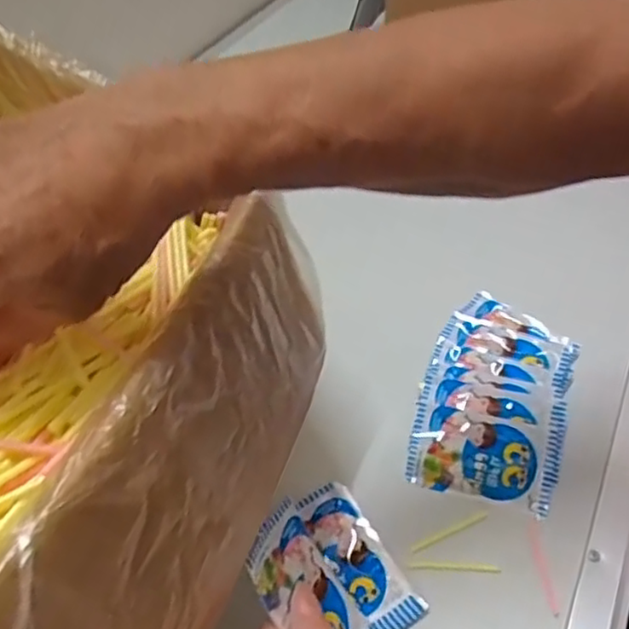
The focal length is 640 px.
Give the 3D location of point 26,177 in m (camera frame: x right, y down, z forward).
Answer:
(-0.100, -0.048, 0.223)

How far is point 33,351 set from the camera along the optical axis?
0.29 m

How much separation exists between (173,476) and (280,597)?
0.12m

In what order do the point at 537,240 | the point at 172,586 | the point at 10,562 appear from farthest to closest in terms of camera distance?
the point at 537,240
the point at 172,586
the point at 10,562

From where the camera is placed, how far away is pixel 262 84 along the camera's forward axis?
0.23 m

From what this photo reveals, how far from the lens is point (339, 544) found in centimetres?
44.7

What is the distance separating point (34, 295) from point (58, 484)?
0.07m

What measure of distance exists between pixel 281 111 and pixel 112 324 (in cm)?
14.5

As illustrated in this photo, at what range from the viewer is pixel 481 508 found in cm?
47.3

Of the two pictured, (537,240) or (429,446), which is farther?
(537,240)

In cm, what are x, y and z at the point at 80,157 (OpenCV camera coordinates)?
(-8.0, -5.4, 22.0)

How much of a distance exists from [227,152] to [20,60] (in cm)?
20.0

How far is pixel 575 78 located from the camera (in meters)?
0.24

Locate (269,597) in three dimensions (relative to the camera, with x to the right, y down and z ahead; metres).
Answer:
(-0.024, 0.150, 0.341)

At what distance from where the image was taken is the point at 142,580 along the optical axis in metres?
0.27

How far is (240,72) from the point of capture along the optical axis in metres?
0.24

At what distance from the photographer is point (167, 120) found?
221 mm

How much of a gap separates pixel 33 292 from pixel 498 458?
36.2cm

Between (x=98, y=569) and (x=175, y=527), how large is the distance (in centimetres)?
4.3

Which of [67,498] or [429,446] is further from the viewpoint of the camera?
[429,446]

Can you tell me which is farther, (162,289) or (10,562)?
(162,289)

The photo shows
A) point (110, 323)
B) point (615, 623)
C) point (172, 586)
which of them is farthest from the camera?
point (615, 623)

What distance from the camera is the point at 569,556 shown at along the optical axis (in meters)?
0.44
